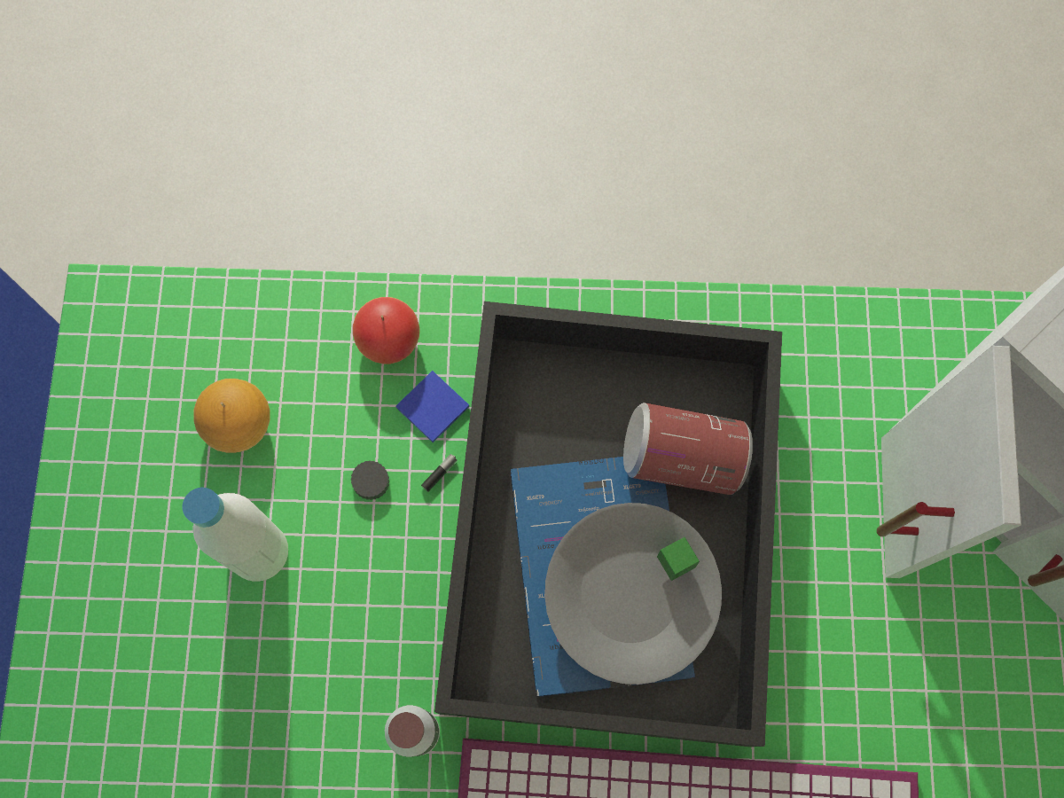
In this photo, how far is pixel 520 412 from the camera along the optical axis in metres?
1.222

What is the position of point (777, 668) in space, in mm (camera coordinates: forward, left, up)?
(1156, -241, -264)

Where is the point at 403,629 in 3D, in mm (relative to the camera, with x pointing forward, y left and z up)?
(1159, 126, -227)

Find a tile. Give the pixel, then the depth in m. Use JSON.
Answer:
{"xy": [432, 406], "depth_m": 1.217}

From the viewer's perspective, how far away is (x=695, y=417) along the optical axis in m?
1.139

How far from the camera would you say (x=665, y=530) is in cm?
114.0

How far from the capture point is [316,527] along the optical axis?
1187 millimetres

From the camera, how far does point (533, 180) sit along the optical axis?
82.37 inches

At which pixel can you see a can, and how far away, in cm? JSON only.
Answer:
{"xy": [687, 449], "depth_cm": 111.9}

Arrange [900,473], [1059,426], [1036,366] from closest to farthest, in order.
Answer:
1. [1036,366]
2. [1059,426]
3. [900,473]

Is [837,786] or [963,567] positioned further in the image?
[963,567]

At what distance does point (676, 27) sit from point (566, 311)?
1.200m

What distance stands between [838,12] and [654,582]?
57.68 inches

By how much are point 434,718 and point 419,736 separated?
10.9 cm

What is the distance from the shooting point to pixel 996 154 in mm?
2126

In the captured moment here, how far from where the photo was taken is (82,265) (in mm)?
1262

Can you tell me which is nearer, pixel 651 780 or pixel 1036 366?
pixel 1036 366

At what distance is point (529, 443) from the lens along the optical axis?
121.3cm

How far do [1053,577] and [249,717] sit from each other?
0.754m
